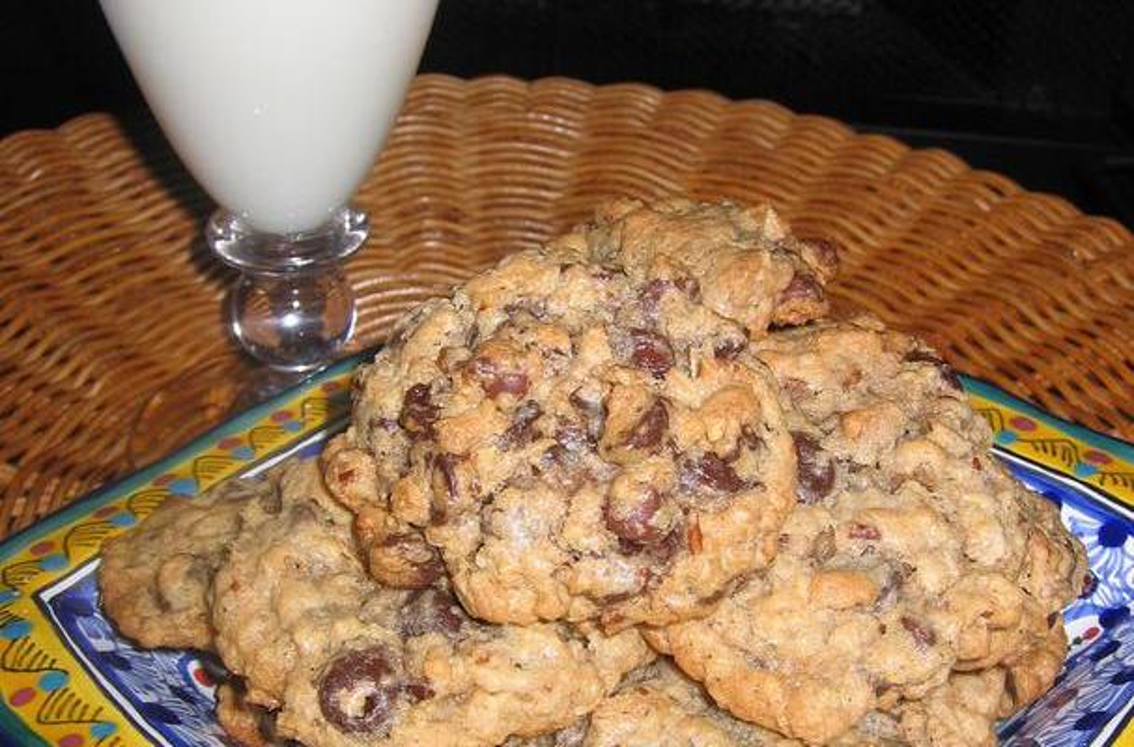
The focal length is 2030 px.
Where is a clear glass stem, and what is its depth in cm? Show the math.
Location: (290, 288)
Opposite edges: (275, 234), (311, 370)
Size in pixels = sqrt((311 - 275)^2 + (370 - 234)^2) = 141 px
Real size: about 3.3 cm
Depth = focal length * real size / size in pixels = 2030 * 3.3 / 141 = 47.5 cm
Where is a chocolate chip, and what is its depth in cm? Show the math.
Location: (359, 691)
Opposite edges: (340, 731), (382, 648)
Size in pixels = sqrt((382 - 340)^2 + (731 - 648)^2) = 93 px
Real size: about 1.4 cm
Depth = focal length * real size / size in pixels = 2030 * 1.4 / 93 = 30.6 cm
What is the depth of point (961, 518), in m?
0.325
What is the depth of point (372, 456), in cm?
32.7
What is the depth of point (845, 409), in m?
0.338
